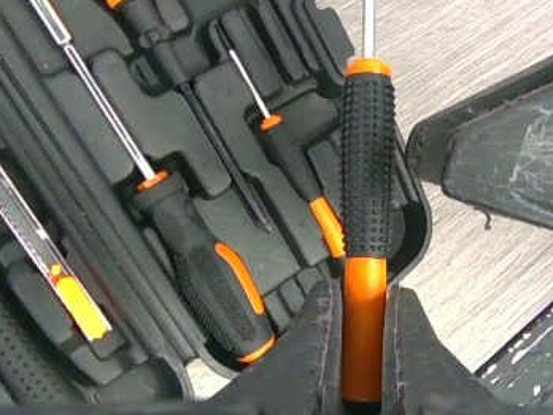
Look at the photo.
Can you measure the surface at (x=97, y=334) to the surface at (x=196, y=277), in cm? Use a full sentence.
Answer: The surface at (x=97, y=334) and the surface at (x=196, y=277) are 4.8 cm apart.
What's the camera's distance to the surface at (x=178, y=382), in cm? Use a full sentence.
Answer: The camera is separated from the surface at (x=178, y=382) by 28.5 cm.
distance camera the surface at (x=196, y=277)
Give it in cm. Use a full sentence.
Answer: From where the picture was taken, the surface at (x=196, y=277) is about 28.8 cm away.
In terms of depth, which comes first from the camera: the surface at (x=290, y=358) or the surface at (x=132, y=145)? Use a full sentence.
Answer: Looking at the surface at (x=290, y=358) and the surface at (x=132, y=145), what sits nearer the lens is the surface at (x=290, y=358).
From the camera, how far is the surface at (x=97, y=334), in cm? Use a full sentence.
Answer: Along the camera's viewing axis, the surface at (x=97, y=334) is 28.0 cm out.
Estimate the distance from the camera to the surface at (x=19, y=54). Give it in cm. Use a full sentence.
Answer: As far as I can tell, the surface at (x=19, y=54) is 27.3 cm from the camera.
